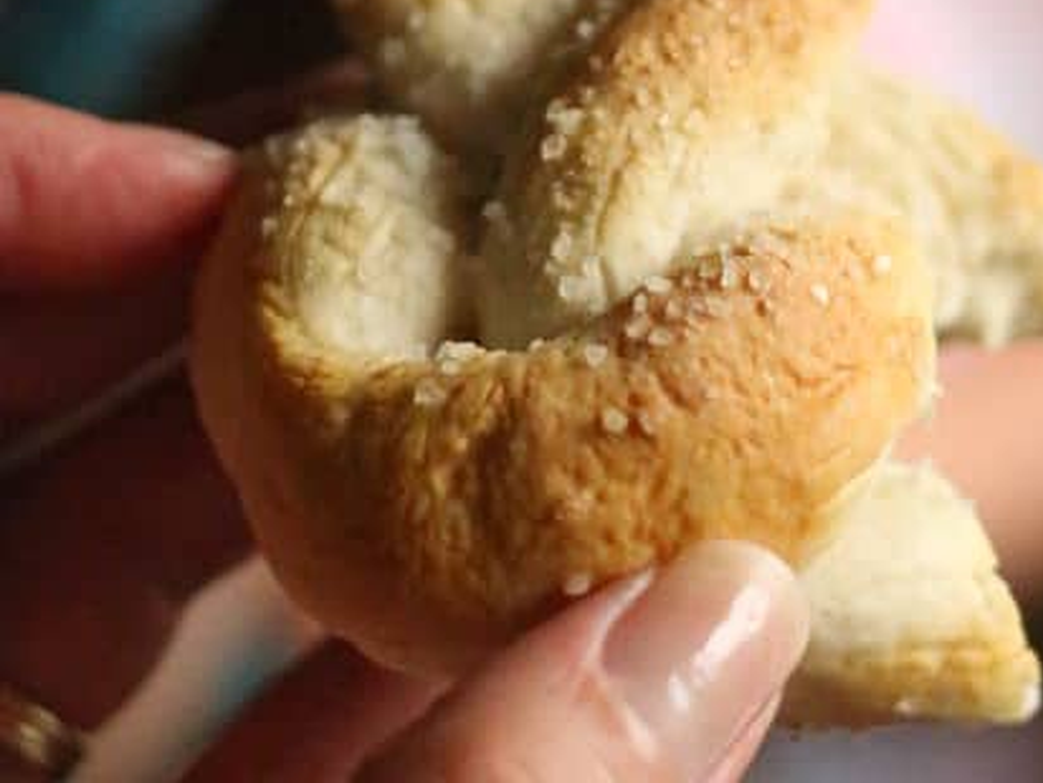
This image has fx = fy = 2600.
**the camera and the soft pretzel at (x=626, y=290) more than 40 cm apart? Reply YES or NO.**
NO

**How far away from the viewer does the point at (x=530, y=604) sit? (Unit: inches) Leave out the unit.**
7.1

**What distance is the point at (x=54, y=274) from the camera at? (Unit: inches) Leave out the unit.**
9.3

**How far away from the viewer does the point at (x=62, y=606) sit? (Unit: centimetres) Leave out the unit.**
26.5

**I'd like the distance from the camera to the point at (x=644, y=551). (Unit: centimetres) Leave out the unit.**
17.9

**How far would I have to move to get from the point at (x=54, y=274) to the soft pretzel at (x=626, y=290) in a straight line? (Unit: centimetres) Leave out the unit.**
7.1

